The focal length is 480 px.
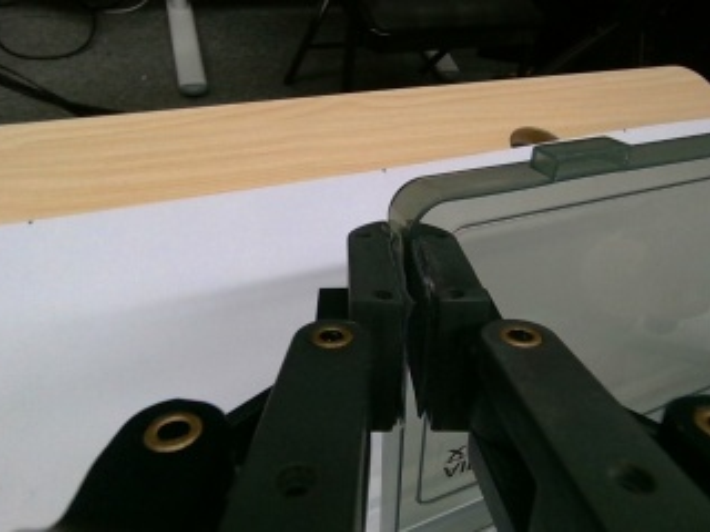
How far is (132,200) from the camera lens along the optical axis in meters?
0.291

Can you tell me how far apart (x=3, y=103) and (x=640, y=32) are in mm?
1563

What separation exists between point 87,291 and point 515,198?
0.206 m

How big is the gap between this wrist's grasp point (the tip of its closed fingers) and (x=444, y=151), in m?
0.268

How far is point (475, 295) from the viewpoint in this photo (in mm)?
83

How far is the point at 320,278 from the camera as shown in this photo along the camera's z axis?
0.257 metres

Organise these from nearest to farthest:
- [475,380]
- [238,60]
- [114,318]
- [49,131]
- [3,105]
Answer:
[475,380] → [114,318] → [49,131] → [3,105] → [238,60]

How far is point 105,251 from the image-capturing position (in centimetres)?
24.7

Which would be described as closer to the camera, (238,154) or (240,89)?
(238,154)

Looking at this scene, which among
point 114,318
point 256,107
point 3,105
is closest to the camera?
point 114,318

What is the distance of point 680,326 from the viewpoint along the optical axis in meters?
0.185

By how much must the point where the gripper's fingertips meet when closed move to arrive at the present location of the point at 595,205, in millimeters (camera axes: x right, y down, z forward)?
(55, -19, 21)

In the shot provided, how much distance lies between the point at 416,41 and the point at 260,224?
29.13 inches

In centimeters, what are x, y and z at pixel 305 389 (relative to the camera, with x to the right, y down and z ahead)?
(-0.7, 1.6, 6.4)

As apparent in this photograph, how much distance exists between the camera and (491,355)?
0.229 feet

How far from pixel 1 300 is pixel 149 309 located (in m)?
0.066

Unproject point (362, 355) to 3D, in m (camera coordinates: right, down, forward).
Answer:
(0.001, 0.013, 0.070)

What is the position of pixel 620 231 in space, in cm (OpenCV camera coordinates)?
(8.1, -1.1, 14.5)

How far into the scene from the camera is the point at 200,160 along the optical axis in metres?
0.316

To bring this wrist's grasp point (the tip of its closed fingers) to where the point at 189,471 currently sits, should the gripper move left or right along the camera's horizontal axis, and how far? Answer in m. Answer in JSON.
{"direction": "left", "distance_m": 0.031}

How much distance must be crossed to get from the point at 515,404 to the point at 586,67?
5.061ft

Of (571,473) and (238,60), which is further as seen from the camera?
(238,60)

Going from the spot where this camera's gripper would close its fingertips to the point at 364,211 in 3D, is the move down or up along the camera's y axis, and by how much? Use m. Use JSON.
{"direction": "up", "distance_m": 0.034}

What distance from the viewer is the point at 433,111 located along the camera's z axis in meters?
0.383

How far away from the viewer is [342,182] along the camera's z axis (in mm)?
297

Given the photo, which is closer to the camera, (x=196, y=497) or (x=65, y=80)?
(x=196, y=497)

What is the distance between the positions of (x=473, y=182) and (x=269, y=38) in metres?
1.517
